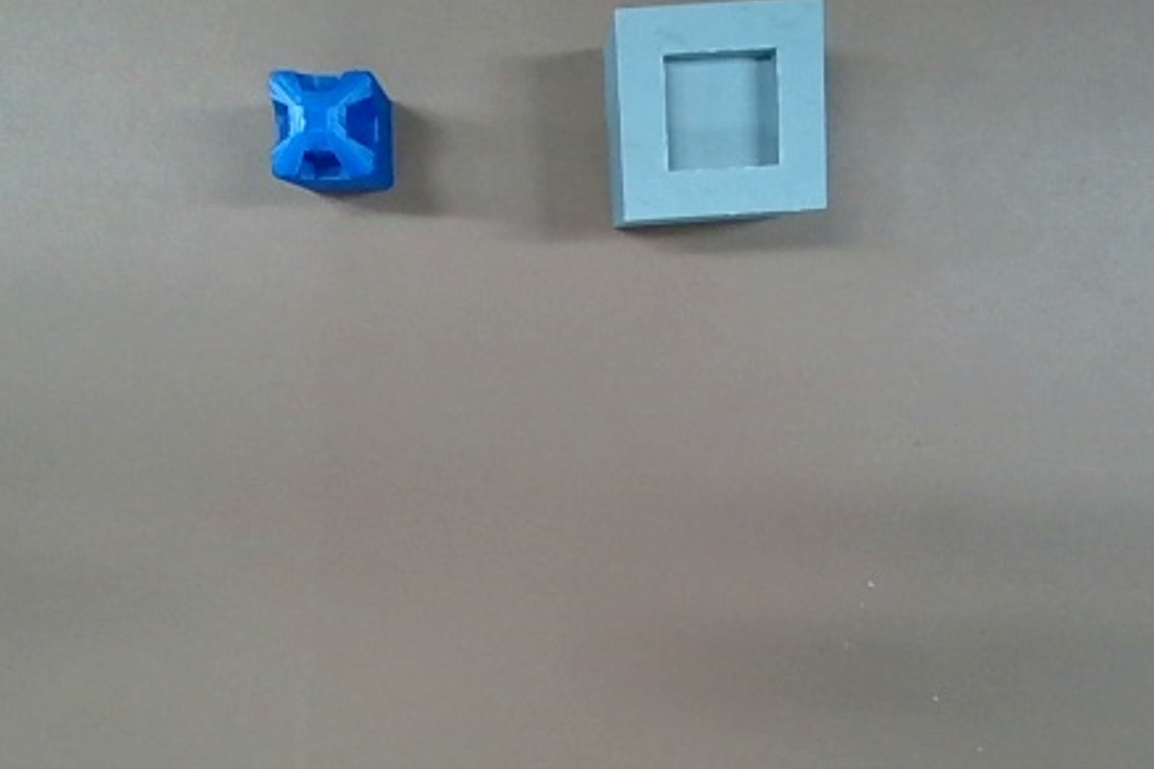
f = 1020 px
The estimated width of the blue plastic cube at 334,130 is 5.1 cm.
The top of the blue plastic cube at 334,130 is 7.9 cm above the tabletop.
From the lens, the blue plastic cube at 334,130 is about 44.3 cm away.
